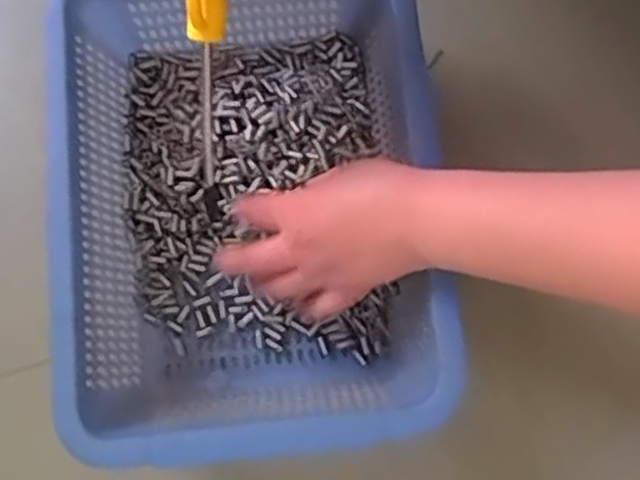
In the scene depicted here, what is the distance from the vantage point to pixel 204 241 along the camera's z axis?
21.13 inches

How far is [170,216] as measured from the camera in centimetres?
52.7

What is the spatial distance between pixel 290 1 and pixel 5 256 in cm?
26.4

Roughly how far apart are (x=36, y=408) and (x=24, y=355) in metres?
0.036

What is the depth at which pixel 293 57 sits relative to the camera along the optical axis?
0.558 m

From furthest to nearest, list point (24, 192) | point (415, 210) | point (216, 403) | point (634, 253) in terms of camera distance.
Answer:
point (24, 192), point (216, 403), point (415, 210), point (634, 253)

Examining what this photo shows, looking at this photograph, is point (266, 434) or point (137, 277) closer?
point (266, 434)

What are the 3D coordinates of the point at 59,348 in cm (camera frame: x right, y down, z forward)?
(-14.5, 6.0, 44.4)

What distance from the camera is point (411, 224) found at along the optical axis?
411 mm

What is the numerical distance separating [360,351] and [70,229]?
205 mm

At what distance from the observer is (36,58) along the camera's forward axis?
0.591 m

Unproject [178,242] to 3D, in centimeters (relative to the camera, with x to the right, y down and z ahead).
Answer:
(-9.5, 0.1, 53.1)

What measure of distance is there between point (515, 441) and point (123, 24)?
0.389 meters

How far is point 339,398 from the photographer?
47.8 centimetres

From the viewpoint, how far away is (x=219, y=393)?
1.696ft

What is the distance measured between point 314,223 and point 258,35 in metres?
0.182

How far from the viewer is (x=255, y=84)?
0.546 meters

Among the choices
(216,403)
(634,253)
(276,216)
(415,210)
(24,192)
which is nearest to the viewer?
(634,253)

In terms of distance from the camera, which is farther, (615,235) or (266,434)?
(266,434)

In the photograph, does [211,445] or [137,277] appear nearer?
[211,445]

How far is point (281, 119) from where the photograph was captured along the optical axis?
53.2 cm

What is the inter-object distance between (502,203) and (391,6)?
176mm

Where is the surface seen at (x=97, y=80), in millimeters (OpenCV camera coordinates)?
(-147, -106, 515)
